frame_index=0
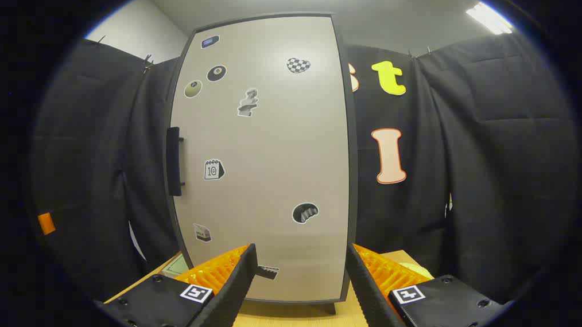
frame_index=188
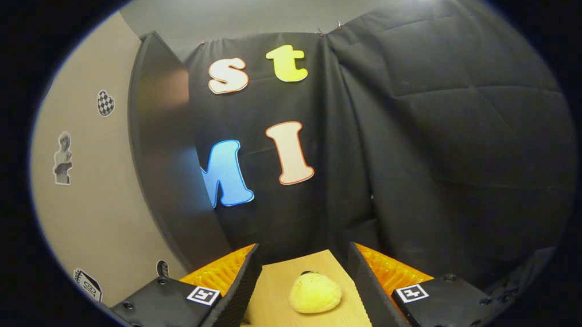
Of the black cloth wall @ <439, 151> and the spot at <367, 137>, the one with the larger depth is the spot at <367, 137>.
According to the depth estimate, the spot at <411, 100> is 53 cm from the camera.
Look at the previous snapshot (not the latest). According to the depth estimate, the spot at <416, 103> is 79 cm from the camera.
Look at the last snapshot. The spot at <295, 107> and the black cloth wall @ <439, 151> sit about 66 cm from each other.
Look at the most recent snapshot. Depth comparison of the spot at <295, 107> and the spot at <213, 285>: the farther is the spot at <295, 107>.
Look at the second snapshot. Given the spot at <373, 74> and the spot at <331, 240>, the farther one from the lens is the spot at <331, 240>.
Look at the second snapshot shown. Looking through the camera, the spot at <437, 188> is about 49 cm away.
